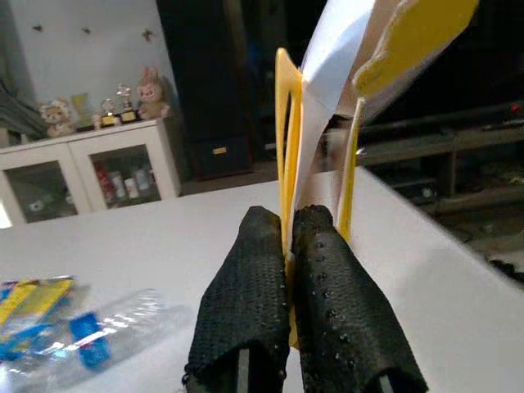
In real life, the blue label near 93,350 is about 5 cm long.
